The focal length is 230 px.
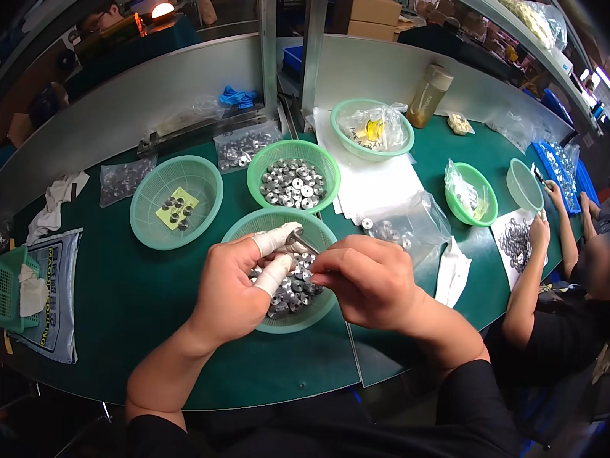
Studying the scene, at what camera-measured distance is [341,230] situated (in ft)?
1.393

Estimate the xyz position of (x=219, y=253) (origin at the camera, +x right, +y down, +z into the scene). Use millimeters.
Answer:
(-73, 21, 192)

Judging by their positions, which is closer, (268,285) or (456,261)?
(268,285)

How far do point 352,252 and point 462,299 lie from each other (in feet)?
1.210

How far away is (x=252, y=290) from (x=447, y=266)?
0.394 metres

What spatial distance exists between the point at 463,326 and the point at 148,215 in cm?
58.3

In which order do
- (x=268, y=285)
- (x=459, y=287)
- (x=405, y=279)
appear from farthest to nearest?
(x=459, y=287) > (x=268, y=285) > (x=405, y=279)

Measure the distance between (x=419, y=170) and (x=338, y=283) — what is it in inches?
16.89

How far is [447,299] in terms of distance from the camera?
38.9cm

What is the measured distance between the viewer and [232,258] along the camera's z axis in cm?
19.2

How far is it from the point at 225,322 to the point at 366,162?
1.435ft

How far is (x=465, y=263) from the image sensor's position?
41.1 centimetres

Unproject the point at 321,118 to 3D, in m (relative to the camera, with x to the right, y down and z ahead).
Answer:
(0.041, -0.267, 0.523)

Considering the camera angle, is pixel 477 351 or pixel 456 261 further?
pixel 456 261

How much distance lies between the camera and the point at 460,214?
0.428 metres

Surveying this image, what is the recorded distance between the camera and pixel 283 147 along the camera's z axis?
0.465 metres

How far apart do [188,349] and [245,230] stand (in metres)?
0.214

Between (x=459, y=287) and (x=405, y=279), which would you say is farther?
(x=459, y=287)

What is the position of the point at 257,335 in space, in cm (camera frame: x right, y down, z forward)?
(-7.4, 16.8, 33.9)

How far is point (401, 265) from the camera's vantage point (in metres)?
0.183

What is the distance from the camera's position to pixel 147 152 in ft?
1.424

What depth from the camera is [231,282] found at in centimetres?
18.9

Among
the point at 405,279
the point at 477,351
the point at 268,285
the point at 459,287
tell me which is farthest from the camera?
the point at 459,287
